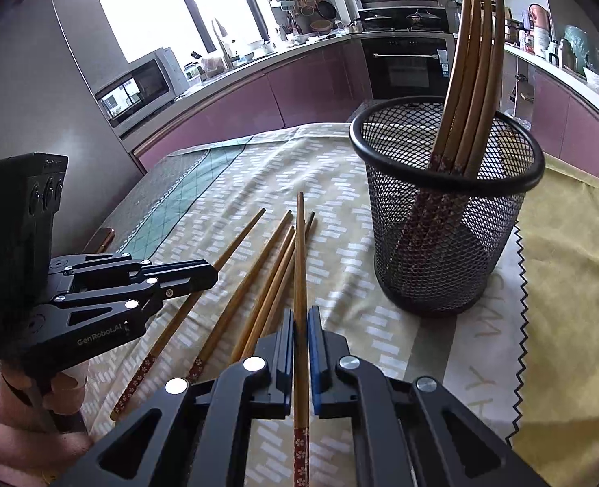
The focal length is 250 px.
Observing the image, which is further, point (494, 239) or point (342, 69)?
point (342, 69)

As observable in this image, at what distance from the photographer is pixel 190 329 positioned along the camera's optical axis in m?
0.172

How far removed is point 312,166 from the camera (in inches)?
10.53

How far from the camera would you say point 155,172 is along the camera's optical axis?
17.50 inches

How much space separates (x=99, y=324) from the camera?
0.270 ft

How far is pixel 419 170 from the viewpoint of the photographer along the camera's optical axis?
0.225ft

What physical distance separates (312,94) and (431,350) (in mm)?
1592

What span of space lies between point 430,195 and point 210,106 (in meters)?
0.931

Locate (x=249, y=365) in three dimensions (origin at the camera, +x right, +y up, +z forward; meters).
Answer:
(-0.017, -0.041, 0.076)

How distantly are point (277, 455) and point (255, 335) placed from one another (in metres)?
0.077

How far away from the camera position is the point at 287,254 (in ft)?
0.621

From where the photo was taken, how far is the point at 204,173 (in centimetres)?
34.5

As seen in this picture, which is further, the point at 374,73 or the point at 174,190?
the point at 374,73

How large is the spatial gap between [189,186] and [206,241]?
0.480 ft

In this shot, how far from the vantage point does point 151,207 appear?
0.339 metres

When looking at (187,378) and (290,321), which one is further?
(187,378)

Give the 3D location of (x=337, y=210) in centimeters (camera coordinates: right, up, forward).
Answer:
(3.2, 2.8, 21.0)
